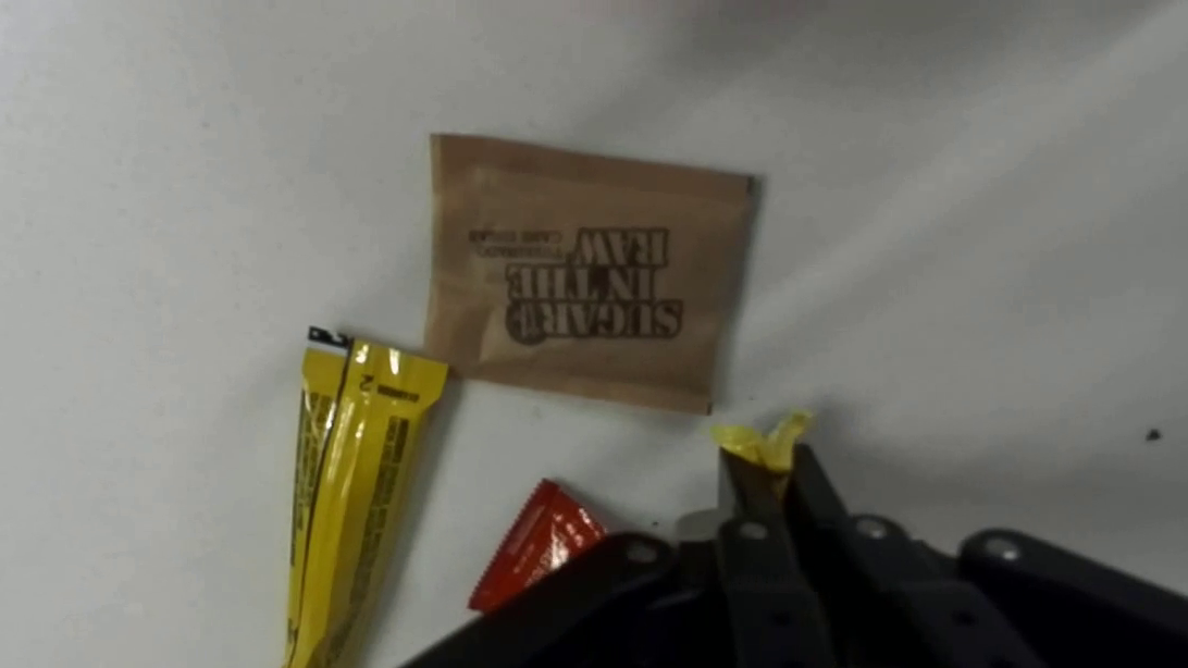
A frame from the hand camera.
A tool is carried from the longer yellow packet at <373, 387> straight over to the brown sugar packet at <591, 243>. Does it head left or right in the picture?
right
Suppose a light puff of air blows the brown sugar packet at <591, 243> slightly toward the camera's left. Do the brown sugar packet at <591, 243> and the longer yellow packet at <373, 387> end up further apart or closer together?
closer together
